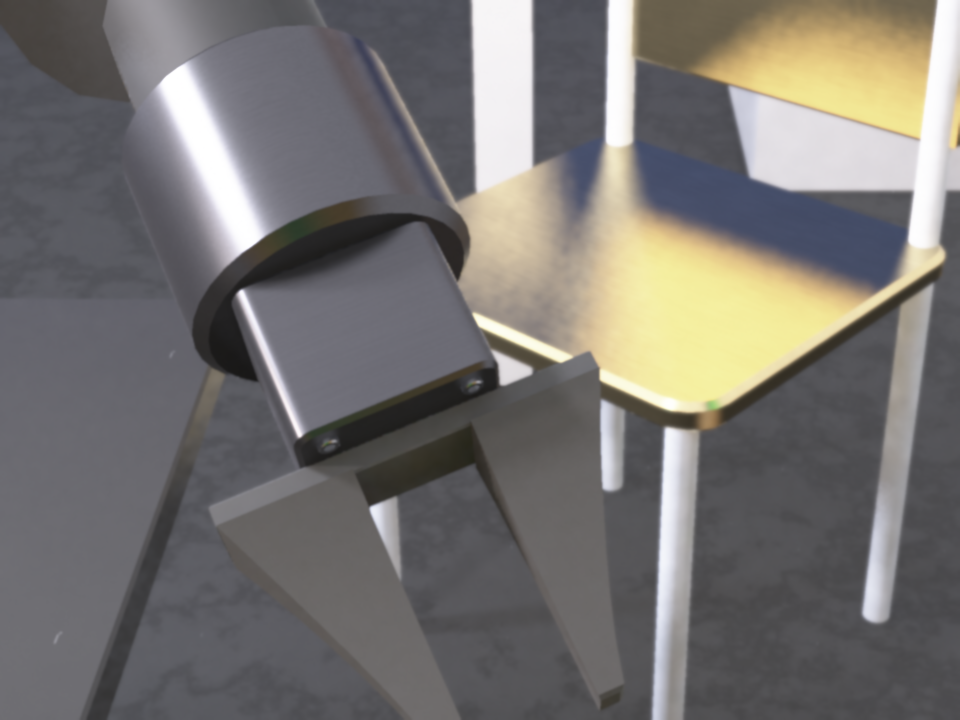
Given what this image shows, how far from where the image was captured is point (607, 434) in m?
2.024

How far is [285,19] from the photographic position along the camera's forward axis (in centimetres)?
41.1

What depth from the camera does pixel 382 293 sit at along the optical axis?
0.371 m

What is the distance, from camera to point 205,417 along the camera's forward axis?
3.139 ft

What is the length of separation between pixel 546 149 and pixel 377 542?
266.4cm

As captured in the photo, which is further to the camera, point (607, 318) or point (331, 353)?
point (607, 318)

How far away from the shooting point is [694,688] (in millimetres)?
1749

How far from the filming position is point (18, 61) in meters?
3.432

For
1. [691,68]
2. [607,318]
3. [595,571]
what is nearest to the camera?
[595,571]

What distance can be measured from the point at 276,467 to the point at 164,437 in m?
1.223

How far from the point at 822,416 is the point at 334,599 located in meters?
1.910

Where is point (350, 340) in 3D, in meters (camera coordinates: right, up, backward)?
(-0.028, 0.004, -0.366)

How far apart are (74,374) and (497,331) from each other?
0.579m

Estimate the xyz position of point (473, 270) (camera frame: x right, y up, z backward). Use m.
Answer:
(-0.006, 0.085, -1.580)

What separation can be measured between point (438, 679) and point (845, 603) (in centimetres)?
158.7

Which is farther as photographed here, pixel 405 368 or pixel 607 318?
pixel 607 318

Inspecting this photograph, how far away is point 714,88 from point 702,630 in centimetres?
163.6

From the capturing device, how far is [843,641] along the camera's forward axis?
71.23 inches

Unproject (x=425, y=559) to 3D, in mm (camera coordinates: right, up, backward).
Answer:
(-64, -233, -1950)

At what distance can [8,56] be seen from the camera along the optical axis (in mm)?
3459

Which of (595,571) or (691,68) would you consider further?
(691,68)

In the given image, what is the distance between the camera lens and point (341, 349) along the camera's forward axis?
1.197 feet

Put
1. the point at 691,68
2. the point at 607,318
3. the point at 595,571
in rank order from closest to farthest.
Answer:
the point at 595,571 < the point at 607,318 < the point at 691,68
